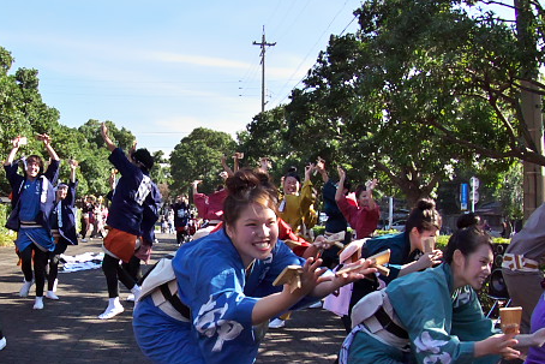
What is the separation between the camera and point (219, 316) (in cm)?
319

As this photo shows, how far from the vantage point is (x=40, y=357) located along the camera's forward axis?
6.88 m

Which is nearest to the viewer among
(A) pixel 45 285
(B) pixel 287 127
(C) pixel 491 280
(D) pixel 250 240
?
(D) pixel 250 240

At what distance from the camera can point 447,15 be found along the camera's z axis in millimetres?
9389

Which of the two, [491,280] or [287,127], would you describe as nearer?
[491,280]

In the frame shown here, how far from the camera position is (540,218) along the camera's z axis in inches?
263

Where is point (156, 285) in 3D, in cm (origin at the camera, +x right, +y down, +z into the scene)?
(-56, 50, 365)

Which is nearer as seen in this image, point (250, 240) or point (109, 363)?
point (250, 240)

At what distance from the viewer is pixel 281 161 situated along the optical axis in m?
32.8

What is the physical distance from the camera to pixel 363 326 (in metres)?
3.95

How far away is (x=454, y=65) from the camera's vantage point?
32.4 ft

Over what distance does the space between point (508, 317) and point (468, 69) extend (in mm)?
7319

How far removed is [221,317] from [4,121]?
22116 mm

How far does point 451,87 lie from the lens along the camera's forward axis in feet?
33.5

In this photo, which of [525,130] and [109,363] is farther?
[525,130]

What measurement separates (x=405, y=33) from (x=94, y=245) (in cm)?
2120

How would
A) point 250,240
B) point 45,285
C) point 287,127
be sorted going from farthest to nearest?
point 287,127
point 45,285
point 250,240

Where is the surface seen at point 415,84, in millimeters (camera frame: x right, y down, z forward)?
(1734, -1182, 9953)

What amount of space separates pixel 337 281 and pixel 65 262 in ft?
50.6

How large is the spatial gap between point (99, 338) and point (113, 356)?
0.99m

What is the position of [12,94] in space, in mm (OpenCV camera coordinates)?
(-9076, -3090, 25975)

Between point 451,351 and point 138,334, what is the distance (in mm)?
1449

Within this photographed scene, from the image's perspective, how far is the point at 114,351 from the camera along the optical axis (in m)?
7.30
